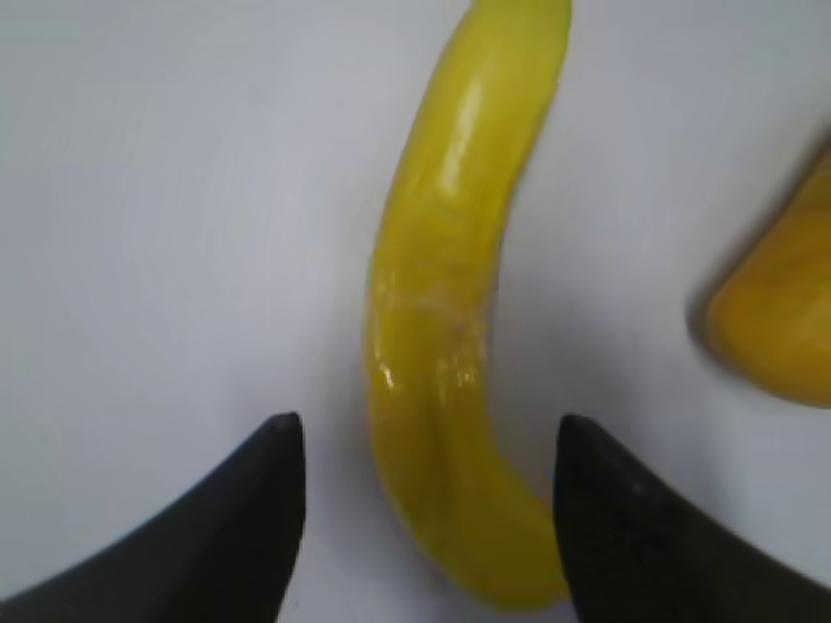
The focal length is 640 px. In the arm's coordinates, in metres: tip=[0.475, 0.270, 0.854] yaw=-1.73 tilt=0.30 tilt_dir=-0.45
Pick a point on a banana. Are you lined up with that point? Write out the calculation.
Banana: at (448, 325)
Spot straight below the gripper: (411, 403)
Gap right in the image ≈ 0.010 m
Gap up in the image ≈ 0.019 m
Image right, in the arm's axes = (cos(yaw), sin(yaw)) = (cos(-1.73), sin(-1.73)) = (-0.159, -0.987)
Image up, in the arm's axes = (-sin(yaw), cos(yaw)) = (0.987, -0.159)
Move = gap right · image right + gap up · image up = 0.010 · (-0.159, -0.987) + 0.019 · (0.987, -0.159) = (0.017, -0.013) m
Target = tip + move = (0.475, 0.270) + (0.017, -0.013) = (0.492, 0.257) m
Length of the move = √(0.017² + (-0.013)²) = 0.021 m
Lined up (within 0.02 m)? 0.021 ≥ 0.02, so no
